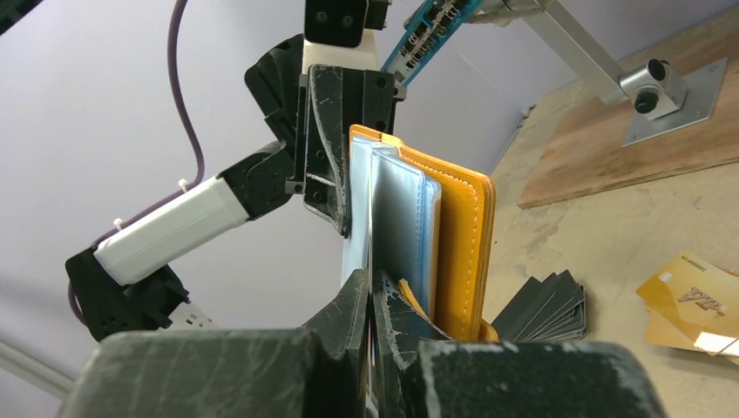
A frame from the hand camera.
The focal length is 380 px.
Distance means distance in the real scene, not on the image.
distance from the spot at (247,138) to the spot at (181,87) is roughly 15.6 cm
From the lens, the spot at (408,320) is about 9.1 cm away.
distance from the spot at (408,320) to the spot at (535,298) is roughly 39.7 cm
The 3D distance between the spot at (140,37) and the spot at (706,391) comes to 94.1 cm.
The camera's distance to the spot at (648,216) comes out to 40.2 cm.
Seen from the camera, the spot at (247,138) lies further off than the spot at (706,391) by about 51.1 cm.
From the camera's viewpoint, the closer of the spot at (140,37) and the spot at (535,298) is the spot at (535,298).
The camera is separated from the spot at (181,87) by 74.3 cm.
